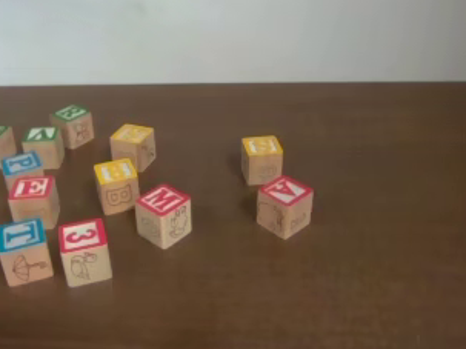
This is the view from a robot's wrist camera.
> If the pale block at (283, 196) is to end up where the yellow block at (116, 169) is now, must it go right or left in the camera view? Return JSON.
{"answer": "left"}
> If a sideways scanning beam hits the yellow block at (116, 169) after the pale block at (283, 196), is it travelling toward the left or right? Return JSON.
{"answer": "left"}
